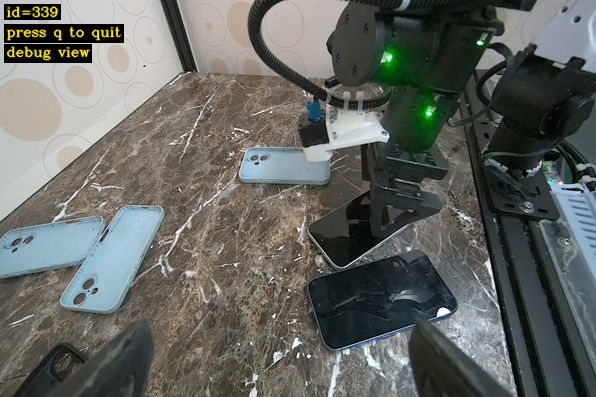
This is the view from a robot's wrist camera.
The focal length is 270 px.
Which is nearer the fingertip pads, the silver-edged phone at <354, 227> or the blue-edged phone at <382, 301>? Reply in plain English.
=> Relative to the fingertips, the closer of the silver-edged phone at <354, 227> and the blue-edged phone at <382, 301> is the blue-edged phone.
